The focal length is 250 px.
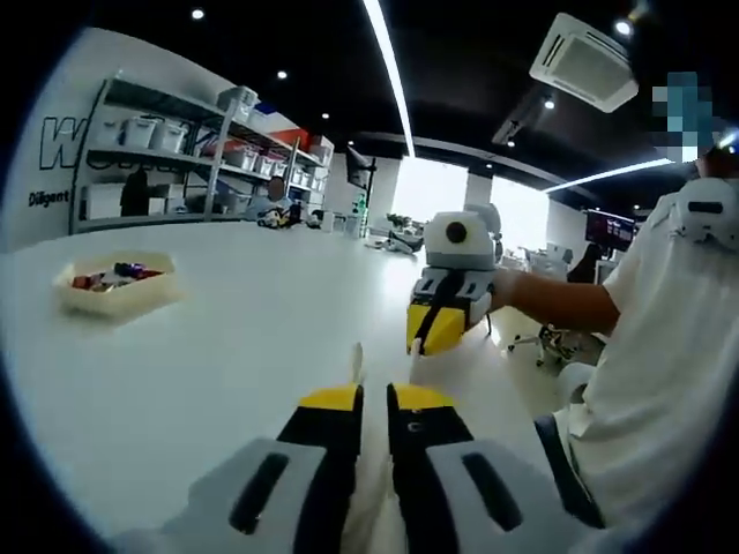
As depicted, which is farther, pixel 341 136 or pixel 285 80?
pixel 341 136

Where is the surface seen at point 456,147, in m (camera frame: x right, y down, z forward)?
(1.671, -2.656, 4.286)

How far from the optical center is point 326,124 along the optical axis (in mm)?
4215

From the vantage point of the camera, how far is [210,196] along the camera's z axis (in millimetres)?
1904

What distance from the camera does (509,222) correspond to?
4886 mm

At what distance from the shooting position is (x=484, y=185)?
5.034m

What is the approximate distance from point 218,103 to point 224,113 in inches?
17.95

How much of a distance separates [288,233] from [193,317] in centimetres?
91.3

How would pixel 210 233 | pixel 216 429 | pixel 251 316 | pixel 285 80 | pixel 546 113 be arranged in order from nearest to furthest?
pixel 216 429 → pixel 251 316 → pixel 210 233 → pixel 546 113 → pixel 285 80

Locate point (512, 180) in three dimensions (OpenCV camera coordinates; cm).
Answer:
(326.7, -229.8, 482.5)

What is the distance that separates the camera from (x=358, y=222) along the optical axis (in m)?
1.283

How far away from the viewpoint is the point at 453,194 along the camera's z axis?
516.2 cm

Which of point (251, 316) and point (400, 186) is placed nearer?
point (251, 316)

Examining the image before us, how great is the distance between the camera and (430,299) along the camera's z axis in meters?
0.220

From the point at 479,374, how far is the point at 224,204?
2.950 meters

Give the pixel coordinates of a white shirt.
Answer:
(658, 346)

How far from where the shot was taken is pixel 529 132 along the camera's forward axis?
2966mm

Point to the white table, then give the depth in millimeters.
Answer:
(231,346), 181 millimeters

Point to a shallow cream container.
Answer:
(116, 286)

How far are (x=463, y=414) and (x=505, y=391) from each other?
0.063 metres
